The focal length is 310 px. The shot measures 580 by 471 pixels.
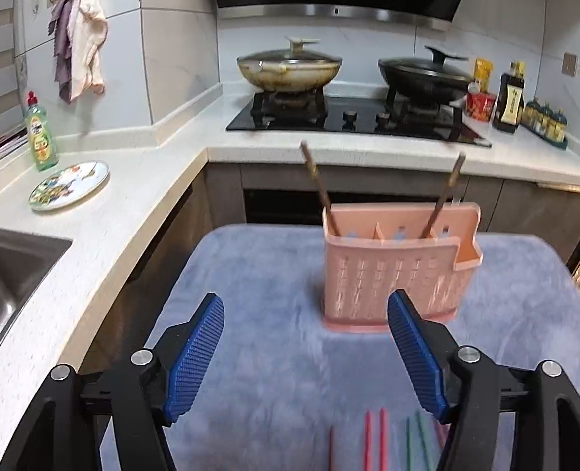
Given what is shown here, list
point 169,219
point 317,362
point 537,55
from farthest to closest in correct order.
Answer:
1. point 537,55
2. point 169,219
3. point 317,362

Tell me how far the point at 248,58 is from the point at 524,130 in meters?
1.113

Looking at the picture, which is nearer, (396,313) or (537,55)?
(396,313)

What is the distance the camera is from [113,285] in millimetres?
366

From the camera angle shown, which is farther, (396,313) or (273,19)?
(273,19)

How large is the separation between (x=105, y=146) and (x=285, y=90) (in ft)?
1.757

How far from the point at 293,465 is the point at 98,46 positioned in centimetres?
88.9

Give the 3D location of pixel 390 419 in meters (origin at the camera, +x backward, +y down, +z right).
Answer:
(-0.269, 0.197, 0.103)

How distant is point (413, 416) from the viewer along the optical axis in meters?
0.267

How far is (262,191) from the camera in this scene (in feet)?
2.547

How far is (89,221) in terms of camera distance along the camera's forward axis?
44.5 centimetres

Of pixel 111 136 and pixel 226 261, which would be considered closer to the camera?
pixel 226 261

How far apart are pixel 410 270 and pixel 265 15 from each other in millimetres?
1121

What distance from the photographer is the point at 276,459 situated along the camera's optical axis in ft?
0.797

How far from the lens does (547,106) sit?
827mm

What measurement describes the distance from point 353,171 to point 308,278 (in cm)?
36.3

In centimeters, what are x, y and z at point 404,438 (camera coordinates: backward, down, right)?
(-24.9, 21.2, 11.4)

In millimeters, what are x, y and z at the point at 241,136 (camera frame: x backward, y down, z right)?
(-737, -247, -123)

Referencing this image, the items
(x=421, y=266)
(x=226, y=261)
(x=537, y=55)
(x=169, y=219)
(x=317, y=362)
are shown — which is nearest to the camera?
(x=421, y=266)

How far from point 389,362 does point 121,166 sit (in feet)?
2.174

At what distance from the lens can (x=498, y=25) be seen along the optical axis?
831 millimetres

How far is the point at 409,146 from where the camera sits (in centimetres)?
69.0

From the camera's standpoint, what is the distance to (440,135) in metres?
0.756
